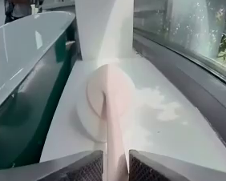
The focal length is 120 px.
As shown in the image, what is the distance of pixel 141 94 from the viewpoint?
0.907ft

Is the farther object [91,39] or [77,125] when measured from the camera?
[91,39]

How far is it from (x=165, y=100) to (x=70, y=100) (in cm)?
20.8

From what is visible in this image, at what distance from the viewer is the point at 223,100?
0.175 metres

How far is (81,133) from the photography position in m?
0.190

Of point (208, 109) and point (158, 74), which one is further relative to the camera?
point (158, 74)

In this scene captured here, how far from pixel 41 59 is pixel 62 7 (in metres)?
1.510

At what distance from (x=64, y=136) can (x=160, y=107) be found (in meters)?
0.186

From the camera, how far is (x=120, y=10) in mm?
399

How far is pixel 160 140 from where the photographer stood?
0.175 metres

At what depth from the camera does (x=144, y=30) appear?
2.892 ft

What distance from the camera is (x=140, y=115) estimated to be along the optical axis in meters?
0.222

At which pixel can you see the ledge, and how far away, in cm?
(180,117), 21.1 cm

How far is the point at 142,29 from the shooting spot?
968 mm

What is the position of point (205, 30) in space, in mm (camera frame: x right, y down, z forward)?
(438, -282, 462)

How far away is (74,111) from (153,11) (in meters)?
0.888

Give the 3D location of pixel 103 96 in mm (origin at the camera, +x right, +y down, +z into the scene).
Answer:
(-12, 8, 159)

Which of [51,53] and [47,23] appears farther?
[47,23]
